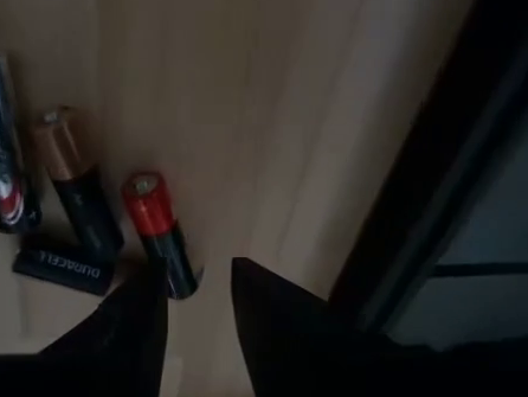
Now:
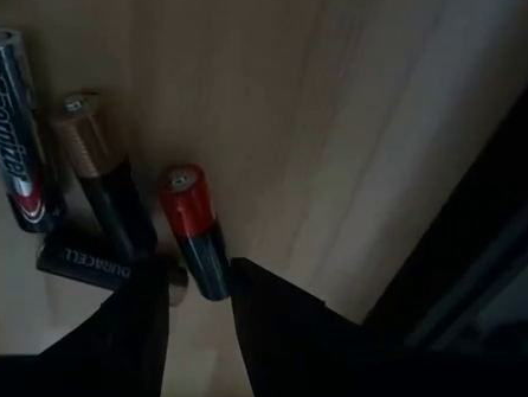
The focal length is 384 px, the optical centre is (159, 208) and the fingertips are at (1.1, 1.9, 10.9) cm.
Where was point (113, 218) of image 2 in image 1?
[83, 219]
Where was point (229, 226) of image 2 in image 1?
[188, 226]
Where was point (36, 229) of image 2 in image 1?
[13, 230]
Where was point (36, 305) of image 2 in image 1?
[8, 308]
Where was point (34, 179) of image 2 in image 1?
[14, 182]
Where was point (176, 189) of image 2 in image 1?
[140, 192]
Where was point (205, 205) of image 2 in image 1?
[166, 207]
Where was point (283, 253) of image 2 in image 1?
[239, 250]
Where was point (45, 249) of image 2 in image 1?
[21, 252]
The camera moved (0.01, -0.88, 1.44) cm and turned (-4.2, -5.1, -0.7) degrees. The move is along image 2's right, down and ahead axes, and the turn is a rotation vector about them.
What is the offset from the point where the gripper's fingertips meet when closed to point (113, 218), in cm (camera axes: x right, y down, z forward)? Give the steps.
In image 1: (83, 219)
Lens distortion: small
Without the rotation = (83, 219) rotated by (4.2, 5.1, 0.7) degrees = (118, 190)
Parallax in y = 190 − 218 = -28 px
Pixels from centre = 190 − 208 = -18 px
Depth = (focal length × move down − pixels from centre × move ahead) ÷ parallax = (384 × (-0.88) − (-18) × 1.44) ÷ (-28) = (-337.92 − (-25.92)) ÷ (-28) = -312 ÷ (-28) = 11.1 cm
Right of the camera = (x − centre x) × depth ÷ focal length = (113 − 159) × 11.1 ÷ 384 = -1.3 cm
Down from the camera = (y − centre y) × depth ÷ focal length = (218 − 208) × 11.1 ÷ 384 = 0.3 cm
From the fingertips = (right, down, depth) − fingertips = (-1.3, 0.3, 11.1) − (1.1, 1.9, 10.9) = (-2.4, -1.6, 0.2) cm
Between the fingers? maybe
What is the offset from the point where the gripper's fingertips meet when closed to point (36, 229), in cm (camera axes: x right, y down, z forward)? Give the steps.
In image 1: (13, 230)
Lens distortion: small
Without the rotation = (13, 230) rotated by (4.2, 5.1, 0.7) degrees = (51, 200)
Parallax in y = 200 − 229 = -29 px
Pixels from centre = 200 − 208 = -8 px
Depth = (focal length × move down − pixels from centre × move ahead) ÷ parallax = (384 × (-0.88) − (-8) × 1.44) ÷ (-29) = (-337.92 − (-11.52)) ÷ (-29) = -326.4 ÷ (-29) = 11.3 cm
Right of the camera = (x − centre x) × depth ÷ focal length = (36 − 159) × 11.3 ÷ 384 = -3.6 cm
Down from the camera = (y − centre y) × depth ÷ focal length = (229 − 208) × 11.3 ÷ 384 = 0.6 cm
From the fingertips = (right, down, depth) − fingertips = (-3.6, 0.6, 11.3) − (1.1, 1.9, 10.9) = (-4.7, -1.3, 0.4) cm
Between the fingers? maybe
